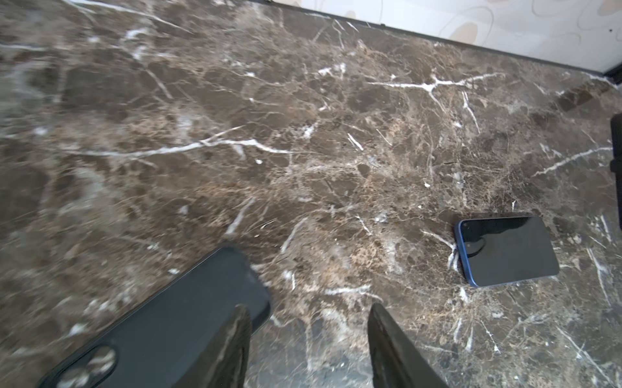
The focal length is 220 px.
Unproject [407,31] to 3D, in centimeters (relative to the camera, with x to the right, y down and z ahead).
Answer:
(17.6, -27.1, 38.6)

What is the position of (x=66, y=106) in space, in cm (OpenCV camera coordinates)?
(-22.6, -7.7, 20.3)

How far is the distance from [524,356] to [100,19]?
576 mm

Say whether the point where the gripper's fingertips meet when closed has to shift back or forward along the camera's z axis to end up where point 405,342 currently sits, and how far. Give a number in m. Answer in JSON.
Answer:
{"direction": "back", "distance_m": 0.023}

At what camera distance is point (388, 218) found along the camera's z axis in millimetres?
248

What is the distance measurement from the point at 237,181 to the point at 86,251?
0.13m

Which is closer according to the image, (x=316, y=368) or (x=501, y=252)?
(x=316, y=368)

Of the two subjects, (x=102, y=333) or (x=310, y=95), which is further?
(x=310, y=95)

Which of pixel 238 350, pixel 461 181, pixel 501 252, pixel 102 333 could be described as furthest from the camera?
pixel 461 181

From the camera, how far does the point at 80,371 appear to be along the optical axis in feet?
0.51

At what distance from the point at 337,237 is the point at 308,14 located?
0.973 feet

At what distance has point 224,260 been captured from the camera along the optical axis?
19.5cm

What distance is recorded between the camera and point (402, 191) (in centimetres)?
26.3

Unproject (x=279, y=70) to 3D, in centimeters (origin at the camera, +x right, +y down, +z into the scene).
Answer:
(-3.5, -14.3, 27.1)

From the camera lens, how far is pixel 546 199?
0.32 metres

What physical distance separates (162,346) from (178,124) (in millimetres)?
186

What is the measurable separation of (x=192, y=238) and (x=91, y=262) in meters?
0.07

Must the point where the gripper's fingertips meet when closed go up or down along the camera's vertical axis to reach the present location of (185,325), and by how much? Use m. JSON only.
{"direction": "down", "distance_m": 0.048}

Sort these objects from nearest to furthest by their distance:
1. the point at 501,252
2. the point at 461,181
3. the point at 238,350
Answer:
the point at 238,350 < the point at 501,252 < the point at 461,181

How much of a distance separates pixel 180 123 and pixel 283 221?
0.14 m

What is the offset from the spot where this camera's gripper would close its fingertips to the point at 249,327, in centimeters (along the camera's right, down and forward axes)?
(-2.5, 0.4, 0.1)

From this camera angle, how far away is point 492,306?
247mm

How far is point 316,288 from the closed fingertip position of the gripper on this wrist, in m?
0.12

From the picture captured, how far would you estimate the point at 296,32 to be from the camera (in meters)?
0.30

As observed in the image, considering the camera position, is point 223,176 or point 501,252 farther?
point 501,252

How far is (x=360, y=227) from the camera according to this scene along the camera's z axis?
0.24m

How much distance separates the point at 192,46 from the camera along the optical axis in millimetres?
253
